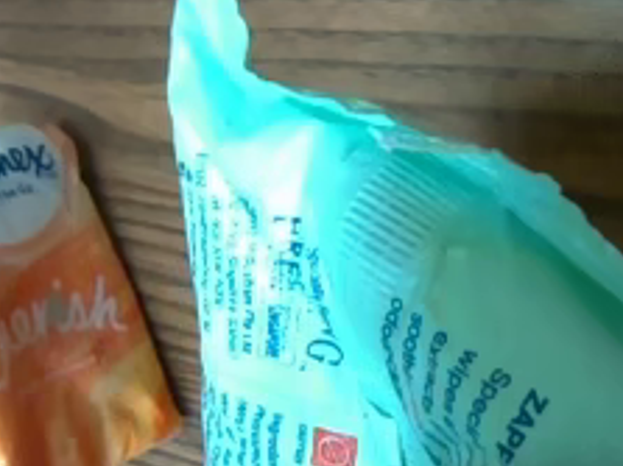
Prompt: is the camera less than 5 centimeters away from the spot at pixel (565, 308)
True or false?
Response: False.

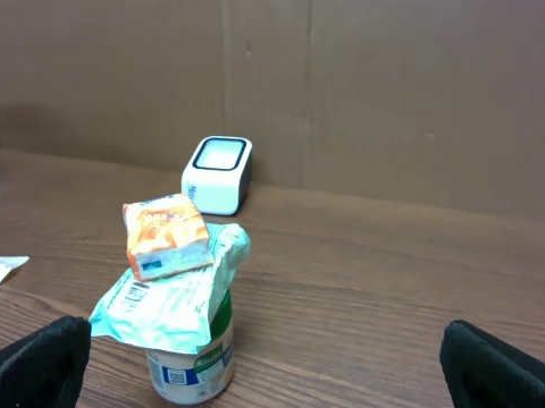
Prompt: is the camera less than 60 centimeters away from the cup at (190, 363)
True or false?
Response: True.

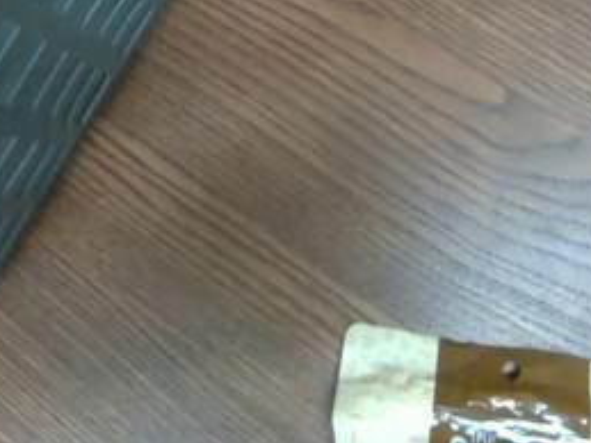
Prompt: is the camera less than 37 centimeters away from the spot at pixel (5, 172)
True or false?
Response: True.

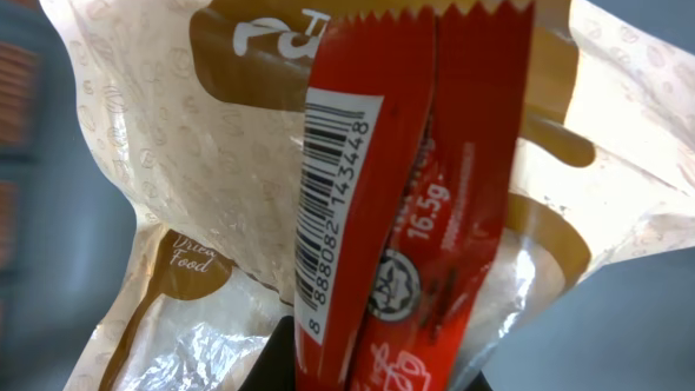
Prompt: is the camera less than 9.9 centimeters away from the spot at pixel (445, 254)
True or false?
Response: True.

